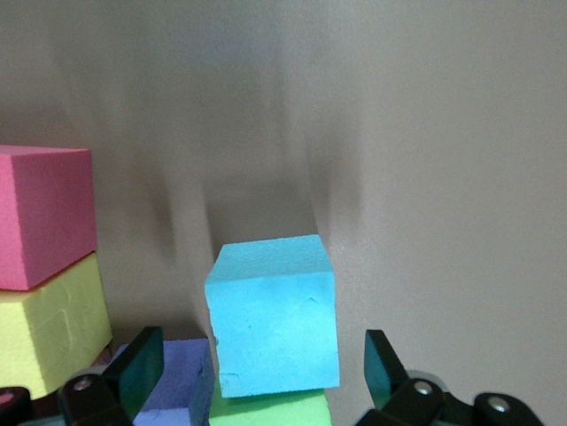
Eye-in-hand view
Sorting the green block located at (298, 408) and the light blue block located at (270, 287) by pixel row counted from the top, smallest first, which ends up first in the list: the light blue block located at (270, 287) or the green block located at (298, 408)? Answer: the light blue block
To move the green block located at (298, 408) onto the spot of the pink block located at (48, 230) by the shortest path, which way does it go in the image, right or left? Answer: left
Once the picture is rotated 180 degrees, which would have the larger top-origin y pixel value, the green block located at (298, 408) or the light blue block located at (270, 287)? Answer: the light blue block
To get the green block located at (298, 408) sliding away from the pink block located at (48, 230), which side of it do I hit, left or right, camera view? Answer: left
